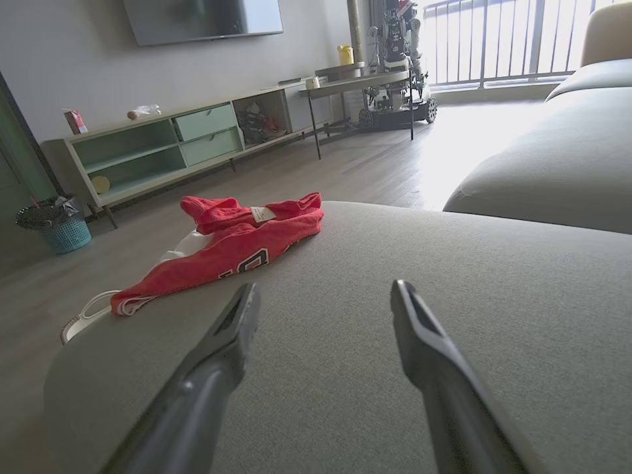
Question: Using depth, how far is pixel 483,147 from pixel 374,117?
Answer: 1.11 meters

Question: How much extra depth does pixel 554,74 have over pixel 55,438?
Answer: 2.33 meters

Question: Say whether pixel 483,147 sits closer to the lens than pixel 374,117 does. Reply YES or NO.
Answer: YES

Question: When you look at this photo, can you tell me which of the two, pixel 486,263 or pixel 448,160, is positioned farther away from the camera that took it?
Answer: pixel 448,160

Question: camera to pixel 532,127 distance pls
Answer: 0.81 meters

